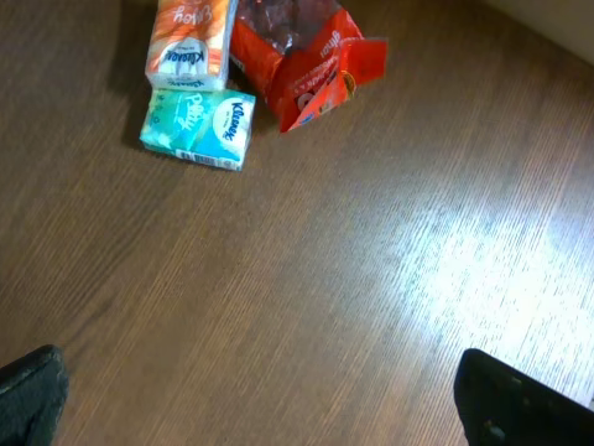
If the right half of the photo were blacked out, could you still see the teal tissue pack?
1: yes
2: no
1
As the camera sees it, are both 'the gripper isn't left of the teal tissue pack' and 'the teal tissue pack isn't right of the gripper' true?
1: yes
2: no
1
